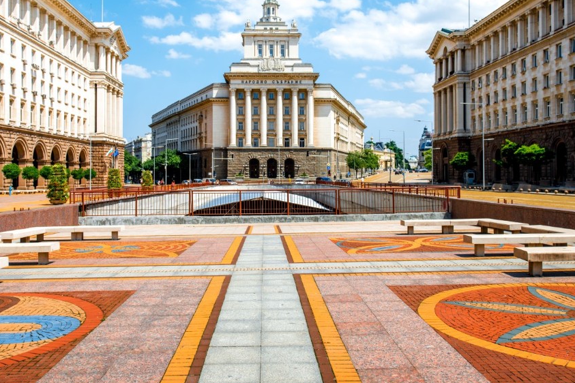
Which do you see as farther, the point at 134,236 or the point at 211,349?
the point at 134,236

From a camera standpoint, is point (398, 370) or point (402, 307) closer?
point (398, 370)

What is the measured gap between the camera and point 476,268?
1204 cm

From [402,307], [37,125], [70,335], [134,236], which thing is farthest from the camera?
[37,125]

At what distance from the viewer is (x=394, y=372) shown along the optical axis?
5.94 meters

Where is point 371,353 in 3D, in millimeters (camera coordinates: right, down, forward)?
(1009, 1951, 6507)

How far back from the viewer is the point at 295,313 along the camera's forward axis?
824 centimetres

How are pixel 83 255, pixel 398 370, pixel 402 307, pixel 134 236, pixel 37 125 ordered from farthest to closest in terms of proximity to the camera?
pixel 37 125 → pixel 134 236 → pixel 83 255 → pixel 402 307 → pixel 398 370

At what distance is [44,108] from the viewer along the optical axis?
61115 millimetres

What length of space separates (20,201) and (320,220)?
874 inches

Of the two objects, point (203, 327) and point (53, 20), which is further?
point (53, 20)

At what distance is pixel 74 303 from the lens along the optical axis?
351 inches

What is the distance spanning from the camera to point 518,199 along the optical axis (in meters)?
35.1

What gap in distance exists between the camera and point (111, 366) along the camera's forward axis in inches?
238

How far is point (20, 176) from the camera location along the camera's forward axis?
2138 inches

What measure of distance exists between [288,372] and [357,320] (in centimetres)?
227

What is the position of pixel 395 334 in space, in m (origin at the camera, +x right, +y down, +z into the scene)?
(1.45, 1.92, 7.22)

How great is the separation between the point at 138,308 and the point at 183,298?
885 millimetres

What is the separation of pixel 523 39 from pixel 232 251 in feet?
204

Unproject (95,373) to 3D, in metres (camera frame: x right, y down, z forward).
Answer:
(-2.13, 2.00, 5.86)

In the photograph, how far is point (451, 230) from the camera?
18799mm

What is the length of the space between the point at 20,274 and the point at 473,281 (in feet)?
31.5

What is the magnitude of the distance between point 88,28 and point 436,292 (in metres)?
77.9
